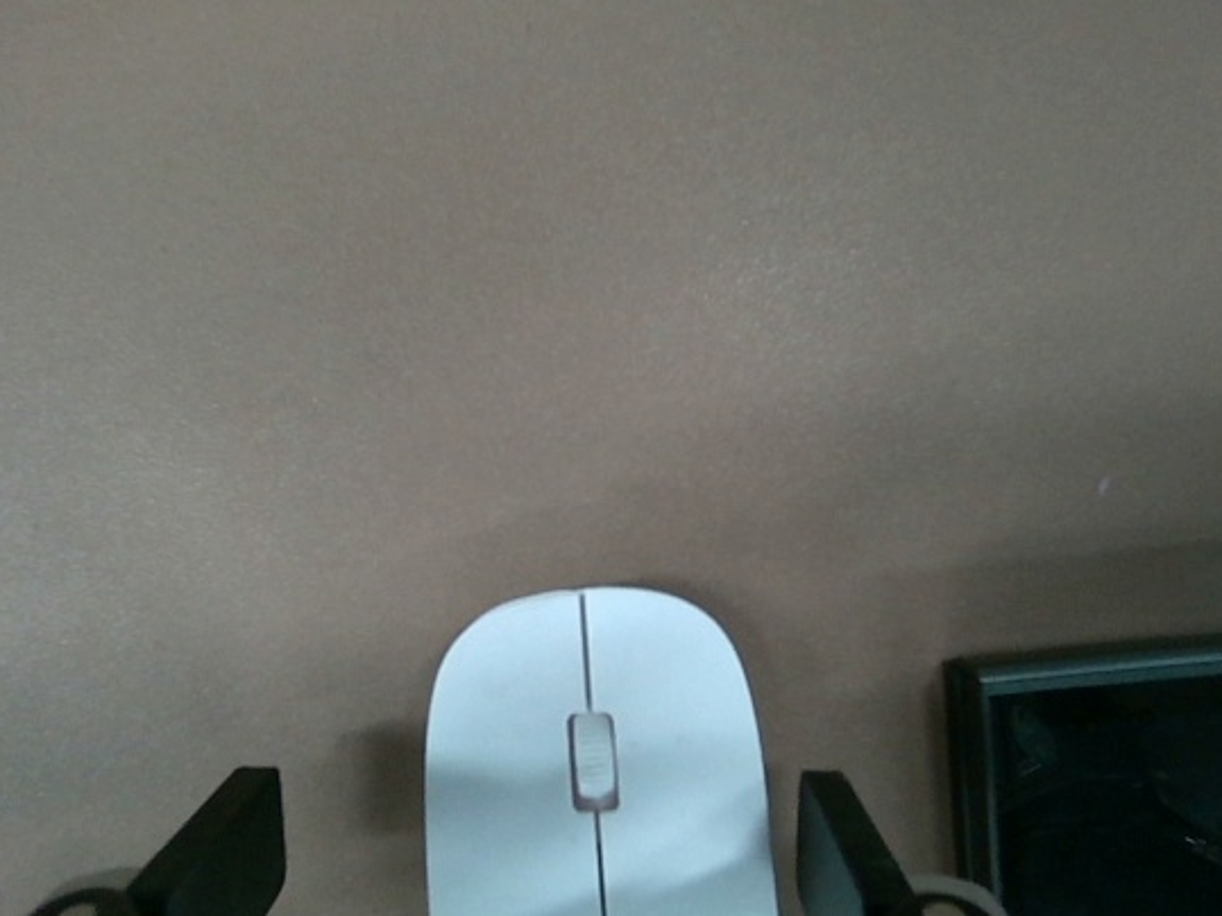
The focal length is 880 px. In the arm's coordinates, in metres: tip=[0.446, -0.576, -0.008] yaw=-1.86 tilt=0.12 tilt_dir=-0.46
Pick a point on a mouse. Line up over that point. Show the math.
Mouse: pixel (597, 817)
Spot straight below the gripper: (541, 829)
Offset right in the image ≈ 0.010 m
Offset up in the image ≈ 0.011 m
Image right, in the arm's axes = (cos(yaw), sin(yaw)) = (cos(-1.86), sin(-1.86)) = (-0.285, -0.958)
Image up, in the arm's axes = (-sin(yaw), cos(yaw)) = (0.958, -0.285)
Move = offset right × image right + offset up × image up = 0.010 × (-0.285, -0.958) + 0.011 × (0.958, -0.285) = (0.008, -0.013) m
New position = tip + move = (0.446, -0.576) + (0.008, -0.013) = (0.454, -0.589) m
Distance to move = √(0.008² + (-0.013)²) = 0.015 m
Already lined up (within 0.02 m)? 0.015 < 0.02, so yes
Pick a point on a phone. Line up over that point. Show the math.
Phone: pixel (1148, 794)
Spot straight below the gripper: (541, 829)
Offset right in the image ≈ 0.105 m
Offset up in the image ≈ 0.008 m
Image right, in the arm's axes = (cos(yaw), sin(yaw)) = (cos(-1.86), sin(-1.86)) = (-0.285, -0.958)
Image up, in the arm's axes = (-sin(yaw), cos(yaw)) = (0.958, -0.285)
Move = offset right × image right + offset up × image up = 0.105 × (-0.285, -0.958) + 0.008 × (0.958, -0.285) = (-0.022, -0.103) m
New position = tip + move = (0.446, -0.576) + (-0.022, -0.103) = (0.424, -0.679) m
Distance to move = √((-0.022)² + (-0.103)²) = 0.105 m
Already lined up (within 0.02 m)? 0.105 ≥ 0.02, so no
